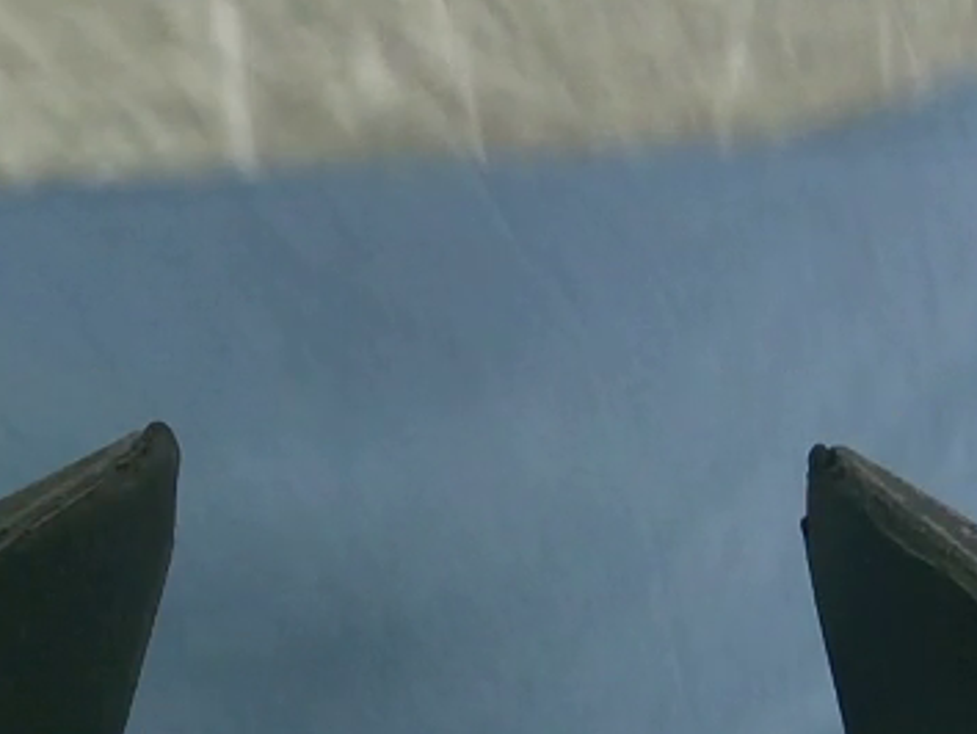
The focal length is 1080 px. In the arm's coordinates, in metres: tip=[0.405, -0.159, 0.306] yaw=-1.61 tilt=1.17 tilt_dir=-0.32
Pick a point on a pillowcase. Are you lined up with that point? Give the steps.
Pillowcase: pixel (487, 302)
Spot straight below the gripper: (79, 519)
Error right in the image ≈ 0.160 m
Error up in the image ≈ 0.100 m
Image right, in the arm's axes = (cos(yaw), sin(yaw)) = (cos(-1.61), sin(-1.61)) = (-0.039, -0.999)
Image up, in the arm's axes = (-sin(yaw), cos(yaw)) = (0.999, -0.039)
Move = error right · image right + error up · image up = 0.160 · (-0.039, -0.999) + 0.100 · (0.999, -0.039) = (0.094, -0.164) m
New position = tip + move = (0.405, -0.159) + (0.094, -0.164) = (0.499, -0.323) m
Length of the move = √(0.094² + (-0.164)²) = 0.189 m
Lined up (within 0.02 m)? 0.189 ≥ 0.02, so no
